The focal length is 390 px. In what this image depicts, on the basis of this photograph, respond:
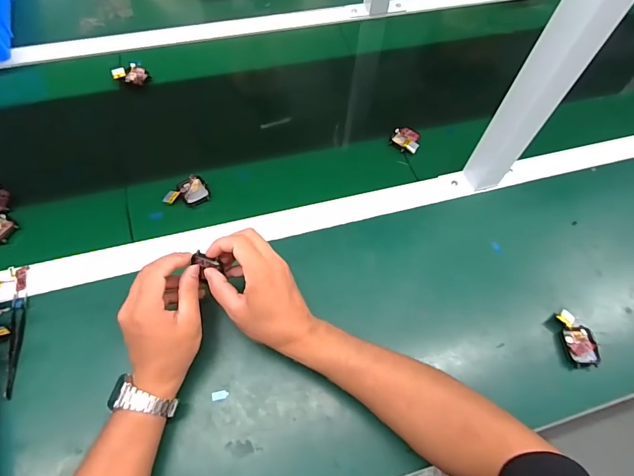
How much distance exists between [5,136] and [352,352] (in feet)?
4.07

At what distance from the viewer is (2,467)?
387 mm

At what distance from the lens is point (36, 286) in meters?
0.47

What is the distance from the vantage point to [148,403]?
0.36 meters

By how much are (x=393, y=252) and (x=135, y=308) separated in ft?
1.00

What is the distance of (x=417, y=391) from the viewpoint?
1.199 ft

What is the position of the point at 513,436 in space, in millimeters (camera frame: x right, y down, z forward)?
(173, 175, 344)

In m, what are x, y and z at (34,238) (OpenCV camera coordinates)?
(-0.370, 0.000, 0.510)

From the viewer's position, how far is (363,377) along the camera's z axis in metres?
0.37

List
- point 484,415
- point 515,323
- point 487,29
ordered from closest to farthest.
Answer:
point 484,415 < point 515,323 < point 487,29

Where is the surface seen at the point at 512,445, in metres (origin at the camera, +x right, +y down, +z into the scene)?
(0.171, 0.181, 0.340)

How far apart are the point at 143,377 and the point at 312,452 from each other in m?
0.18

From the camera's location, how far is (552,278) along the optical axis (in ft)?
1.62

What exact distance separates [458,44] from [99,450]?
1.30 metres

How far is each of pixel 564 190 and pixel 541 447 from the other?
1.136ft

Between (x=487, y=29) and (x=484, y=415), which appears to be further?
(x=487, y=29)

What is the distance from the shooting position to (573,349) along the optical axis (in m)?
0.45

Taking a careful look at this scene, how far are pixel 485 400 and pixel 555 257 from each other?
23.4cm

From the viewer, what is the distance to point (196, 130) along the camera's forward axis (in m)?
1.32

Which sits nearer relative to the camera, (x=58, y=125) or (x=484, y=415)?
(x=484, y=415)

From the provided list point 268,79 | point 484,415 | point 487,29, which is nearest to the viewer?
point 484,415

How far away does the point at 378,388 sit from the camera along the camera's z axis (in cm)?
36.9
